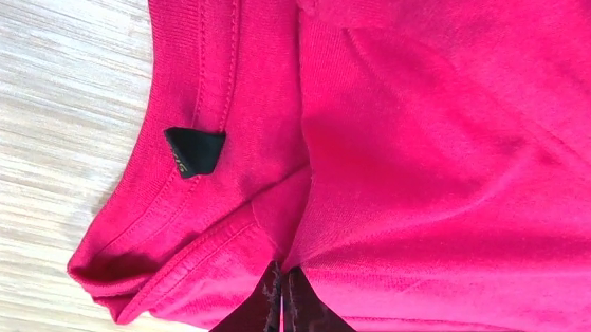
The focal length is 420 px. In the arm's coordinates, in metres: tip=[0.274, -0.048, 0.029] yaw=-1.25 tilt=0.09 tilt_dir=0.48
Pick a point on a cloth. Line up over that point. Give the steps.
Cloth: pixel (425, 120)
Spot straight below the gripper: (284, 258)
Error right in the image ~ 0.041 m
Error up in the image ~ 0.056 m
Image right, in the arm's axes = (cos(yaw), sin(yaw)) = (cos(-1.25), sin(-1.25)) = (0.315, -0.949)
Image up, in the arm's axes = (-sin(yaw), cos(yaw)) = (0.949, 0.315)
Move = error right * image right + error up * image up = 0.041 * (0.315, -0.949) + 0.056 * (0.949, 0.315) = (0.066, -0.021) m
Target = tip + move = (0.274, -0.048) + (0.066, -0.021) = (0.340, -0.069) m
Length of the move = sqrt(0.066**2 + (-0.021)**2) = 0.069 m
Lined up before moving (within 0.02 m)? 0.069 >= 0.02, so no
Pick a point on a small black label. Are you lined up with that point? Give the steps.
Small black label: pixel (195, 148)
Spot straight below the gripper: (284, 258)
Error right in the image ~ -0.027 m
Error up in the image ~ 0.045 m
Image right, in the arm's axes = (cos(yaw), sin(yaw)) = (cos(-1.25), sin(-1.25)) = (0.315, -0.949)
Image up, in the arm's axes = (-sin(yaw), cos(yaw)) = (0.949, 0.315)
Move = error right * image right + error up * image up = -0.027 * (0.315, -0.949) + 0.045 * (0.949, 0.315) = (0.034, 0.040) m
Target = tip + move = (0.274, -0.048) + (0.034, 0.040) = (0.308, -0.008) m
Length of the move = sqrt(0.034**2 + 0.040**2) = 0.052 m
Lined up (within 0.02 m)? 0.052 >= 0.02, so no
